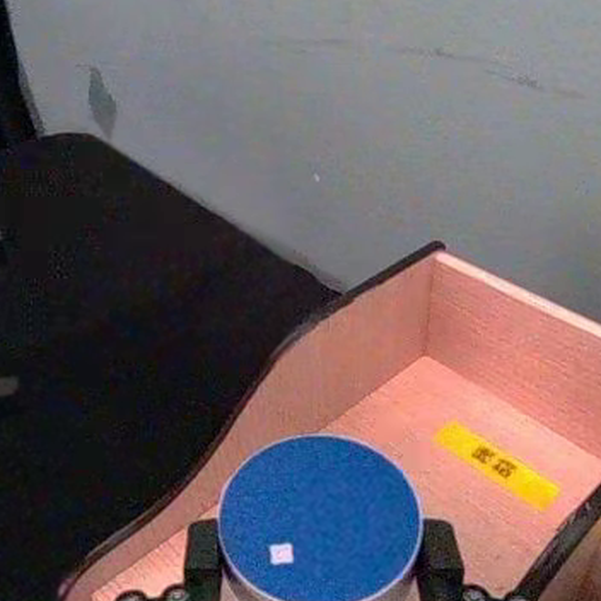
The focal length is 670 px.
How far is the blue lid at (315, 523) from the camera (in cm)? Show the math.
Physical size: about 4.4 cm
Edge pixels: (217, 523), (422, 523)
Apparent size = 422 - 217 = 205 px
Depth = focal length * physical size / apparent size = 670 * 4.4 / 205 = 14.4 cm
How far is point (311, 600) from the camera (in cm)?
13.6
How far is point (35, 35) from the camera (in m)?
0.739
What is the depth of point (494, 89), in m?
0.315
